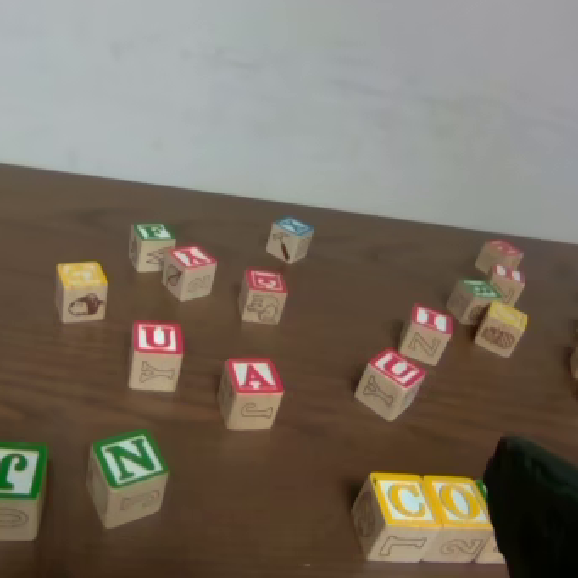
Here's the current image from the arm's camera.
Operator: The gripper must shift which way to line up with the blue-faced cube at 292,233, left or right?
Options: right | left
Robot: right
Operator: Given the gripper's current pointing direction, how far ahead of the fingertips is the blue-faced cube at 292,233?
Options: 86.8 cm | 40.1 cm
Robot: 40.1 cm
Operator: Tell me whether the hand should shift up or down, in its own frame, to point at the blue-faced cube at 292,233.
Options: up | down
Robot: down
